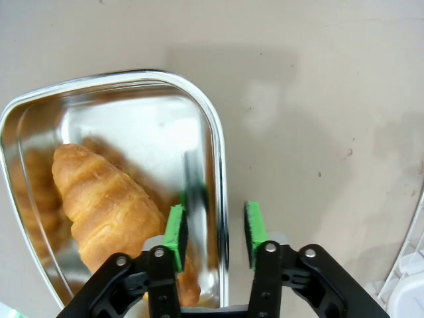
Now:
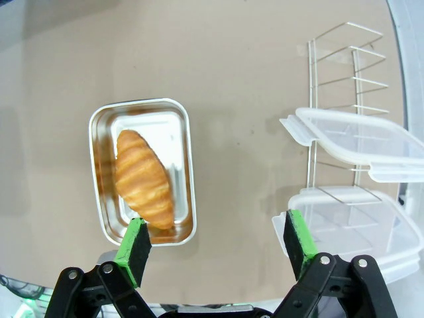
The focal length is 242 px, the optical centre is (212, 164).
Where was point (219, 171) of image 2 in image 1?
[273, 225]
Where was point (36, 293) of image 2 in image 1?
hidden
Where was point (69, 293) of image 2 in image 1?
on the gripper
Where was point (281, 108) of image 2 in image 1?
[401, 110]
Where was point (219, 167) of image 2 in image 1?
[274, 218]
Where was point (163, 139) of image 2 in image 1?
[160, 158]
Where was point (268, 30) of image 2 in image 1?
out of view
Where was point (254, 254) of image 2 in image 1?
out of view
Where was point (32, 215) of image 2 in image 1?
out of view
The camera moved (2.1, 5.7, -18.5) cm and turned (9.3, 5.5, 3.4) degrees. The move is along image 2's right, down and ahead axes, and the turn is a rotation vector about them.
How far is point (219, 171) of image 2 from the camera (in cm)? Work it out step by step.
Same point in image 1: (273, 225)
Lens distortion: small
Corrected for the turn = (273, 225) rotated by (-9.3, -5.5, -3.4) degrees = (256, 264)
Shift in y = 264 - 171 = 93 px
Pixels from centre = 264 - 164 = 100 px
Depth = (focal length · move down - pixels from centre · move ahead) / shift = (242 · 5.7 - 100 · (-18.5)) / 93 = (1379.4 - (-1850)) / 93 = 3229.4 / 93 = 34.7 cm
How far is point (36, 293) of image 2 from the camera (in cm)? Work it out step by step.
Same point in image 1: hidden, so can't triangulate
Estimated depth ≈ 50.0 cm
